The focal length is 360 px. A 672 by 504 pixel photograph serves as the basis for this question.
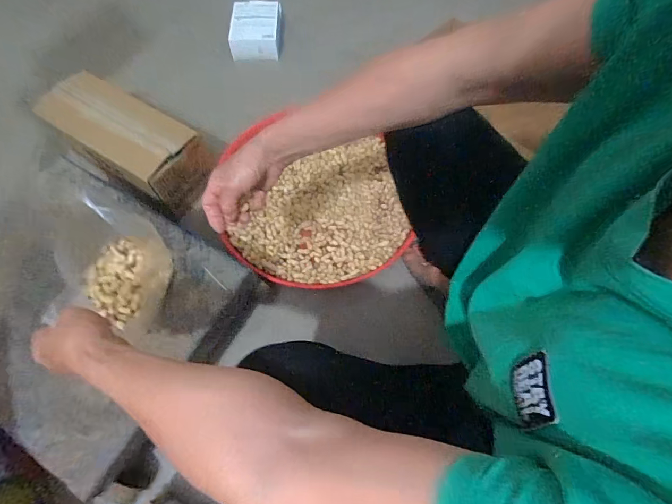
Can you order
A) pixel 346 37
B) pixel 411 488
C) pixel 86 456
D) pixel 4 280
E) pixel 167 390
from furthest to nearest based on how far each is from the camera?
pixel 346 37
pixel 4 280
pixel 86 456
pixel 167 390
pixel 411 488

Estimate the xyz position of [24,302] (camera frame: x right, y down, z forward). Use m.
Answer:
(-0.550, 0.089, 0.625)

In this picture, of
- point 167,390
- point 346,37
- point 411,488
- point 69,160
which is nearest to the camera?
point 411,488

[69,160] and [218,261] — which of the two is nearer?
[218,261]

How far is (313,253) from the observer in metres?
0.835

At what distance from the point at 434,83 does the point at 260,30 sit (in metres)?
0.942

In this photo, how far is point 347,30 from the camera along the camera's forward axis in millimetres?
1247

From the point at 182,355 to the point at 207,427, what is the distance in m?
0.395

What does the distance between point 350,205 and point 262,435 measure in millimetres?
700

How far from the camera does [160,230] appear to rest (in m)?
0.654

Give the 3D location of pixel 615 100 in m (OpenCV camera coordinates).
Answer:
(0.177, -0.097, 0.230)

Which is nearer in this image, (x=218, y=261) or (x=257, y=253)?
(x=218, y=261)

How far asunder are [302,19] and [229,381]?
1298 millimetres

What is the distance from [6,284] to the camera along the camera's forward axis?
2.039 feet

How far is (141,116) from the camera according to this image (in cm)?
80.7

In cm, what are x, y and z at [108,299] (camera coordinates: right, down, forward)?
(-37.6, 7.7, 58.9)

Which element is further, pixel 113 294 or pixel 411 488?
pixel 113 294

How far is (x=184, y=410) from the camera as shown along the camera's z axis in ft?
0.813

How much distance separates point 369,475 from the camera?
17.8 cm

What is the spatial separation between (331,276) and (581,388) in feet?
2.123

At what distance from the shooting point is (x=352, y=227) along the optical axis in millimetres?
858

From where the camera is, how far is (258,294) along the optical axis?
2.630 ft

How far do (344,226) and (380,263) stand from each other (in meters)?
0.131
